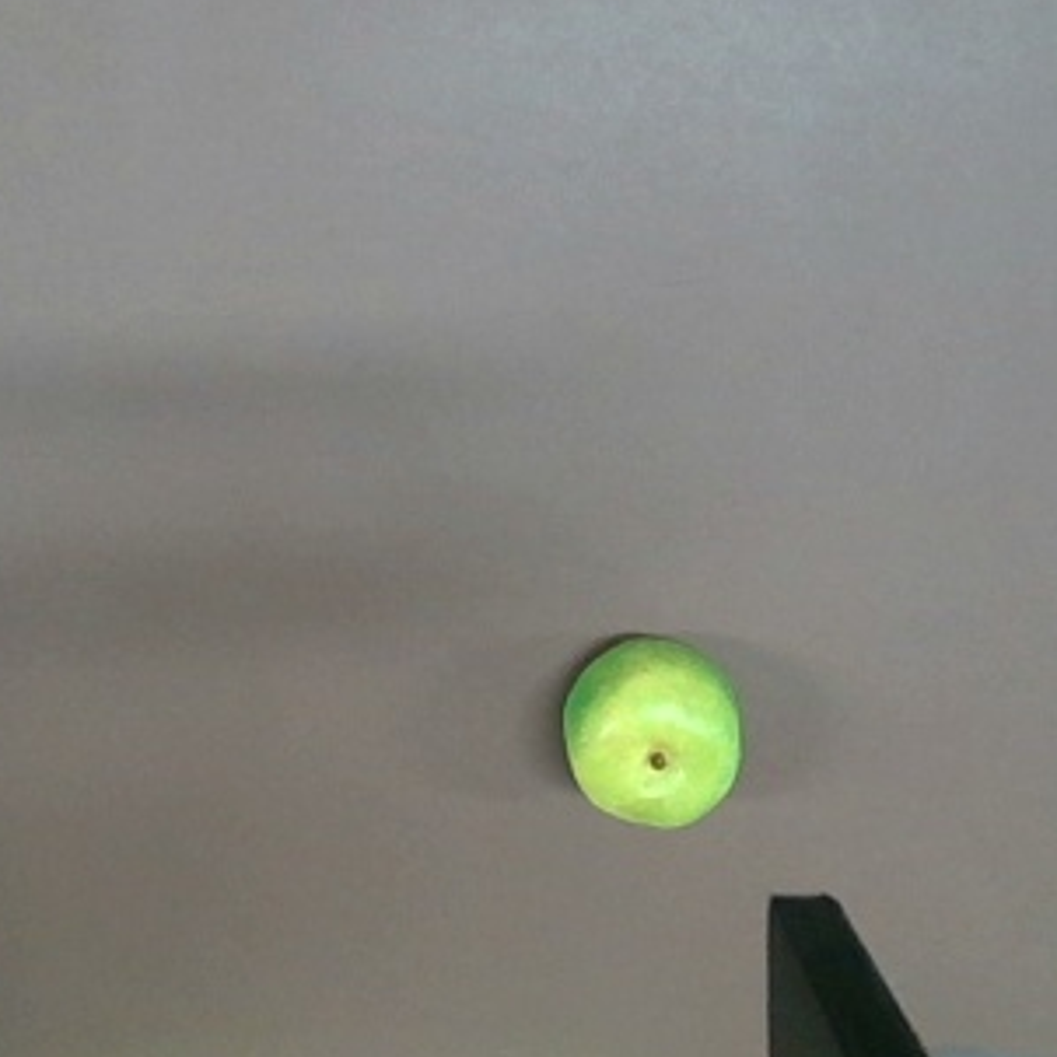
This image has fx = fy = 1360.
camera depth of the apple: 0.595 m
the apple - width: 0.077 m
